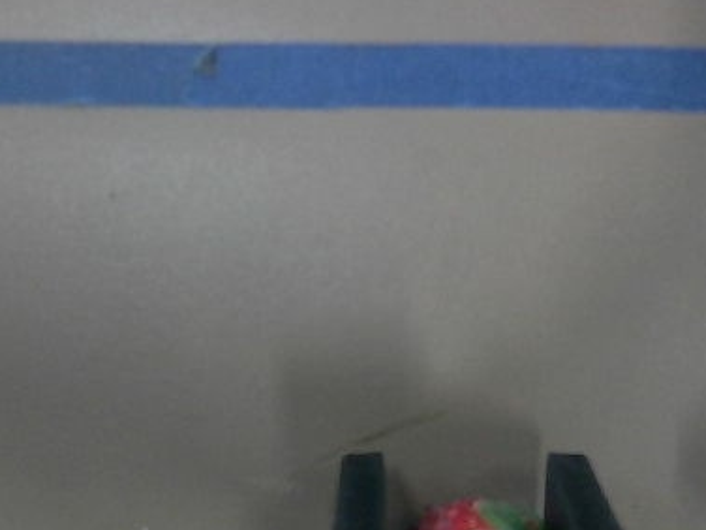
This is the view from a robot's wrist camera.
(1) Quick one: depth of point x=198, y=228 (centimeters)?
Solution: Roughly 14.6 centimeters from the viewpoint.
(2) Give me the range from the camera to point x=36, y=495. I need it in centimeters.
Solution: I'd estimate 16.0 centimeters.
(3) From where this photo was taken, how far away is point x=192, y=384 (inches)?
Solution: It's roughly 6.0 inches from the lens.
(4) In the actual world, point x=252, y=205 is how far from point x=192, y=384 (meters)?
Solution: Approximately 0.033 meters.
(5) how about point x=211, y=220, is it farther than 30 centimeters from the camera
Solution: no
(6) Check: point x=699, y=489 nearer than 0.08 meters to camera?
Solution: no
